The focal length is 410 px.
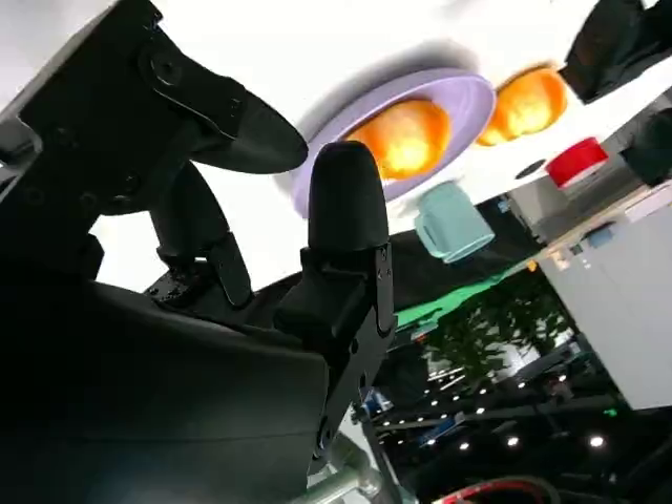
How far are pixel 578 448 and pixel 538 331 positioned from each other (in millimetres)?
1416

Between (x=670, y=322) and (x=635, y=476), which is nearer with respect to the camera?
(x=670, y=322)

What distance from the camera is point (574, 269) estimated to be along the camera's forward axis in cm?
244.5

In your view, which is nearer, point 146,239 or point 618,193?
point 146,239

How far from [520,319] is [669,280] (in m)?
2.198

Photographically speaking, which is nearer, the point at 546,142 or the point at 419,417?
the point at 546,142

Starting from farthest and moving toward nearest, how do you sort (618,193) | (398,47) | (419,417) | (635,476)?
(419,417) > (635,476) > (618,193) > (398,47)

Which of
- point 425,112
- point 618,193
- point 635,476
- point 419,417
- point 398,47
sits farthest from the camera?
point 419,417

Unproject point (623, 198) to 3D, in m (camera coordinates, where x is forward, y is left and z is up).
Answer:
(1.673, -1.178, 0.235)

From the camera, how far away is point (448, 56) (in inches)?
11.85

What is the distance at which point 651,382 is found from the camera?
236.1 cm

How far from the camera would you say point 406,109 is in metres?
0.313

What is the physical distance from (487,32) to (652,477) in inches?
177.71

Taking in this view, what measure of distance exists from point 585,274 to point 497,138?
239.6 cm

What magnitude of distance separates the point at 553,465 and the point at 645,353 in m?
2.842

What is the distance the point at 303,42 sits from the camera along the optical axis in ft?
0.732

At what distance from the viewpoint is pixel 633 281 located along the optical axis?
217.7 centimetres

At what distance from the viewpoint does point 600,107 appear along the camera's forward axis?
58.2 cm

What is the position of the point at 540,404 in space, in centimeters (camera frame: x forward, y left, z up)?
(463.8, -231.6, -169.4)

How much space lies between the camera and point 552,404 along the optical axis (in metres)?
4.564

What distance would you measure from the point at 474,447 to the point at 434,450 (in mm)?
480

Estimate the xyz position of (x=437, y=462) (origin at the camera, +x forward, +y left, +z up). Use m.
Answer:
(5.009, -1.237, -2.536)

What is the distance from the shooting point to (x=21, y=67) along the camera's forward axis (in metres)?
0.164
